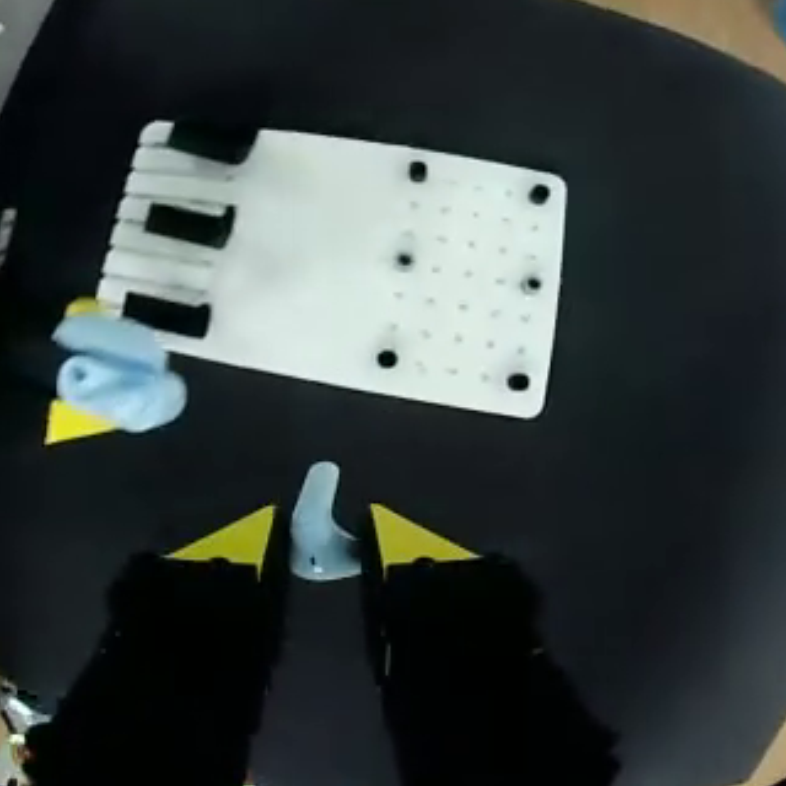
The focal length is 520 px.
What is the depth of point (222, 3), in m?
0.361
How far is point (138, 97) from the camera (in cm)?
35.5
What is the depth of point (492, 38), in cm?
33.3
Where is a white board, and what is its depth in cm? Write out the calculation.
Pixel: (357, 266)
Endpoints: (315, 382), (359, 141)
Size in the image = √((359 − 315)² + (382 − 141)²) = 245 px
Real size ≈ 15.7 cm
Distance = focal length × real size / size in the image = 520 × 15.7 / 245 = 33.3 cm
